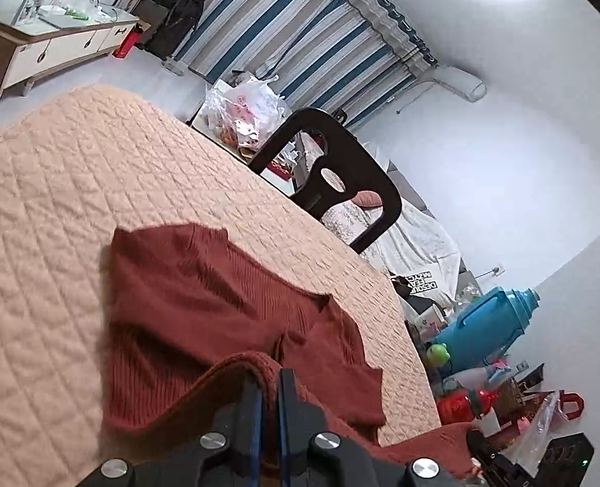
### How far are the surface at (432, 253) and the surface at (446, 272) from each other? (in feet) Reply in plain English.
My estimate is 0.7 ft.

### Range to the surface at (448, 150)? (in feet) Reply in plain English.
Its depth is about 9.6 ft.

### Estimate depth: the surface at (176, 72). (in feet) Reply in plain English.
Around 9.9 ft.

